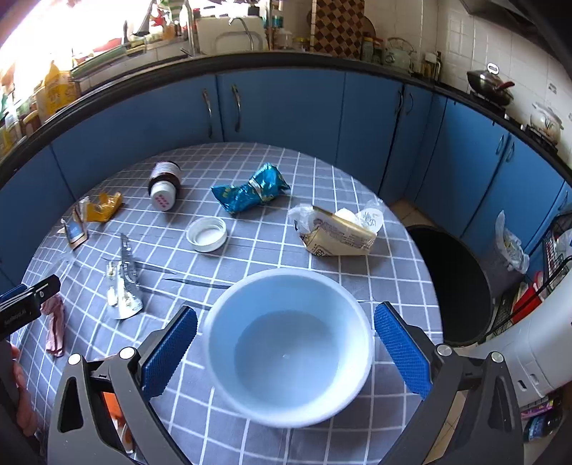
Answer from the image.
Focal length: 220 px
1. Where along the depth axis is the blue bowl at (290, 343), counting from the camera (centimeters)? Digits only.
14
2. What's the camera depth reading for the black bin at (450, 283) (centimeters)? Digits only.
35
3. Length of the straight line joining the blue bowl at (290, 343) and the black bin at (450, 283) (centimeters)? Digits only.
39
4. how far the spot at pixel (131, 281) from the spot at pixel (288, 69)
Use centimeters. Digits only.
53
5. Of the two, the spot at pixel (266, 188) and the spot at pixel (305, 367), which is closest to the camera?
spot at pixel (305, 367)
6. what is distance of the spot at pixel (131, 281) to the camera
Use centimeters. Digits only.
15
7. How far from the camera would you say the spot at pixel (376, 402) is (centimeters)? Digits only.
11
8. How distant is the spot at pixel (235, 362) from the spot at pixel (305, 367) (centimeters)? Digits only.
5
